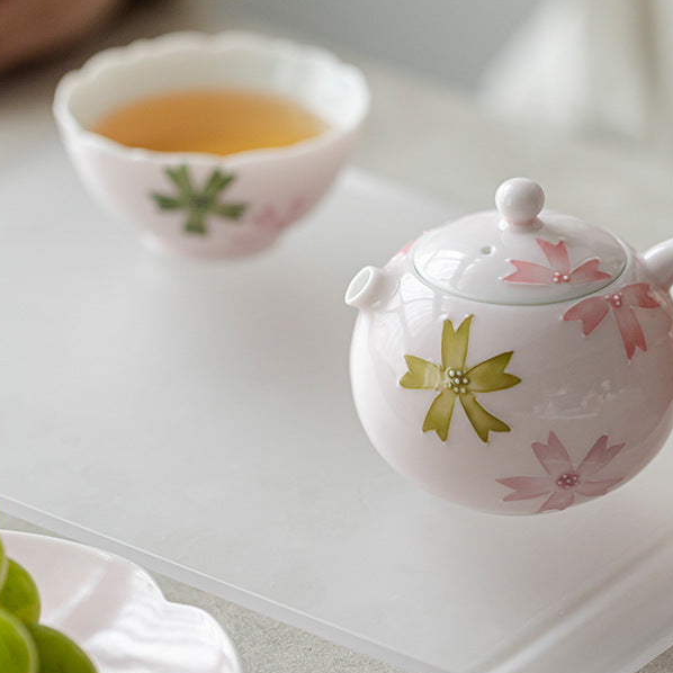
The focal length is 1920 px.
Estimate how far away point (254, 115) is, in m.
0.648
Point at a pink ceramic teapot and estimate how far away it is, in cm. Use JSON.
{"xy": [528, 357], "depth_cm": 46.5}
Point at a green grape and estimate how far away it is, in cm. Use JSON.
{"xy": [64, 664], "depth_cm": 41.6}
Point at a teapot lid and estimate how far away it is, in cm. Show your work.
Pixel: (519, 252)
Endpoints: (413, 252), (627, 254)
Apparent size = sqrt((627 - 413)^2 + (254 - 252)^2) = 214 px
Actual size: about 5.3 cm
Distance = focal length * actual size / apparent size = 1920 * 5.3 / 214 = 47.6 cm
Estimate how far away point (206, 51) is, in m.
0.660
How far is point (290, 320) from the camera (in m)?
0.616
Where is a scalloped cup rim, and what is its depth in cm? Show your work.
Pixel: (197, 46)
Endpoints: (55, 91), (368, 93)
Apparent size = sqrt((368 - 55)^2 + (93 - 91)^2) = 313 px
Actual size: about 10.4 cm
Distance = focal length * actual size / apparent size = 1920 * 10.4 / 313 = 63.8 cm
